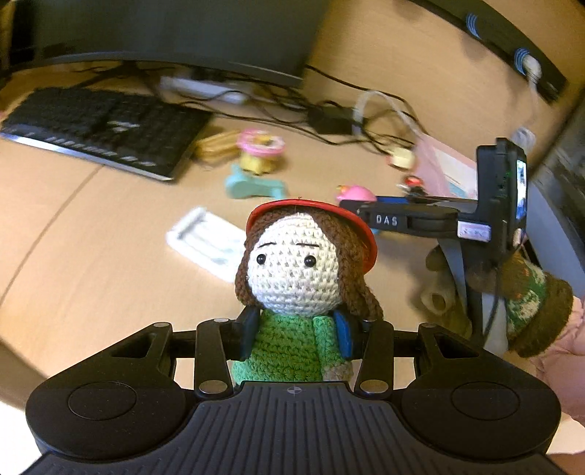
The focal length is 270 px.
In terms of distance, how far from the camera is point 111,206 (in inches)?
9.59

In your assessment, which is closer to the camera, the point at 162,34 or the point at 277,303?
the point at 277,303

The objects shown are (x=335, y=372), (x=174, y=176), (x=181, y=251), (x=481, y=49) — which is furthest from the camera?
(x=481, y=49)

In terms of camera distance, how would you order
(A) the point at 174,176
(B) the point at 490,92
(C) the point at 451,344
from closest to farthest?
(C) the point at 451,344, (A) the point at 174,176, (B) the point at 490,92

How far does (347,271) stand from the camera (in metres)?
0.111

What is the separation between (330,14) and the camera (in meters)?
0.357

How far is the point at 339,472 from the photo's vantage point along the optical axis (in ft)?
0.115

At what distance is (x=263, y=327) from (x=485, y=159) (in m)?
0.182

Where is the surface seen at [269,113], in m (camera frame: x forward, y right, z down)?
(0.454, -0.045, -0.231)

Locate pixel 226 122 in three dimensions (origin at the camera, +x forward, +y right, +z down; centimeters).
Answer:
(40.2, -11.0, -19.2)

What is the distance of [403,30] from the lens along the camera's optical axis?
0.355 meters

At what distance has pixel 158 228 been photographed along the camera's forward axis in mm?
246

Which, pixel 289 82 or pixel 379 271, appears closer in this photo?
pixel 379 271

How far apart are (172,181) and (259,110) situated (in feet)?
0.797

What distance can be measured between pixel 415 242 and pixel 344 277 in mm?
270

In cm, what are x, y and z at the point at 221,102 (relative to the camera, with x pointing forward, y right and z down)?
(44.2, -13.4, -25.4)

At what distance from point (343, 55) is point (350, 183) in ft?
0.868

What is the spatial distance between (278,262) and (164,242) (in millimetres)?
174

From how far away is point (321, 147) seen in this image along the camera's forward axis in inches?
16.74

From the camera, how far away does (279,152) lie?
311 millimetres

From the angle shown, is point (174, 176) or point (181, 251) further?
point (174, 176)

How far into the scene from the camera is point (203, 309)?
0.213 meters

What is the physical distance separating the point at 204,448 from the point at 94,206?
292 mm
